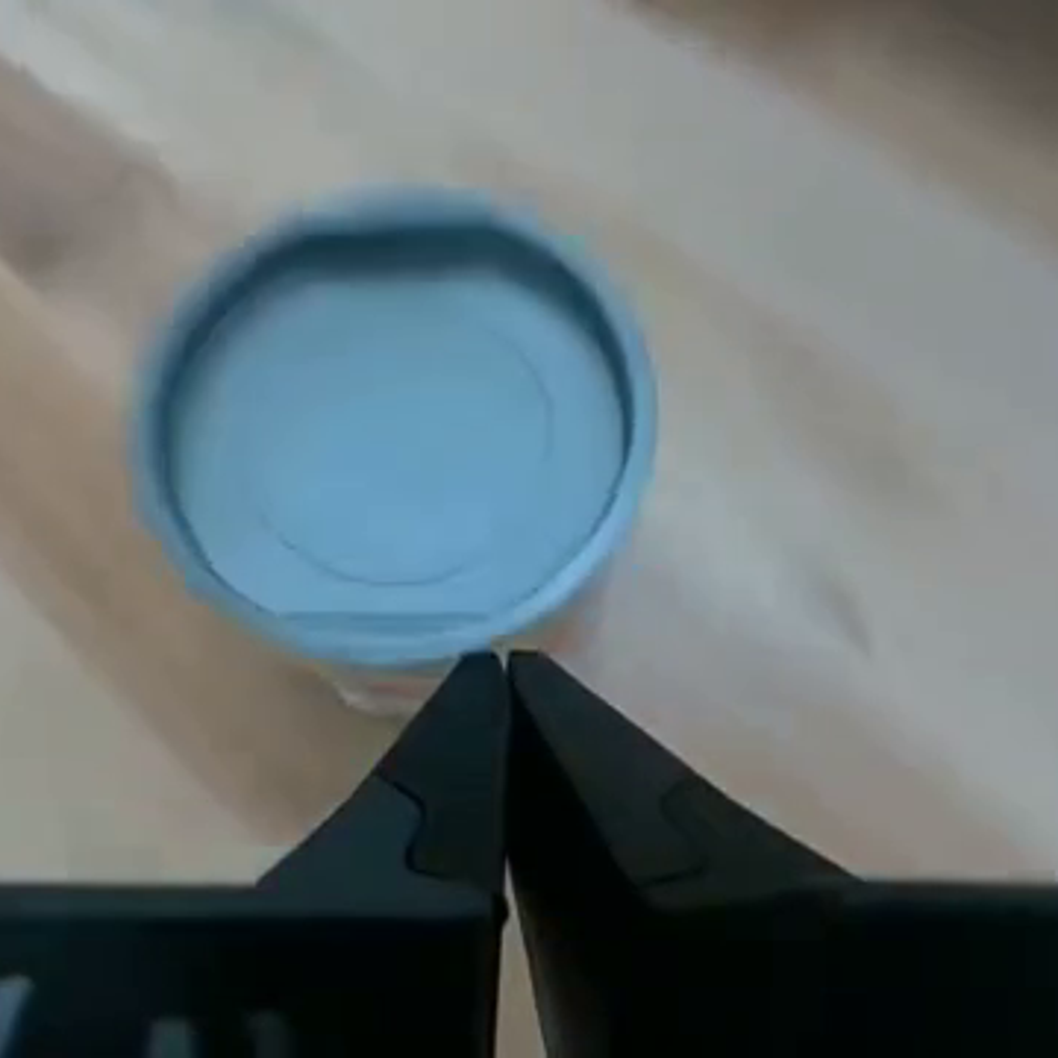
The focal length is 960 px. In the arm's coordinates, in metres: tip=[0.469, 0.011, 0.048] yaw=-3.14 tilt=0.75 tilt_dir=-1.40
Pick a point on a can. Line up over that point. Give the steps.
Can: pixel (392, 436)
Going straight down, the gripper lands at: (518, 757)
Error right in the image ≈ -0.013 m
Error up in the image ≈ 0.034 m
Image right, in the arm's axes = (cos(yaw), sin(yaw)) = (cos(-3.14), sin(-3.14)) = (-1.000, -0.002)
Image up, in the arm's axes = (-sin(yaw), cos(yaw)) = (0.002, -1.000)
Move = error right * image right + error up * image up = -0.013 * (-1.000, -0.002) + 0.034 * (0.002, -1.000) = (0.013, -0.034) m
Goal = tip + move = (0.469, 0.011) + (0.013, -0.034) = (0.482, -0.023) m
Length of the move = sqrt(0.013^2 + (-0.034)^2) = 0.036 m
Already lined up (within 0.02 m)? 0.036 >= 0.02, so no
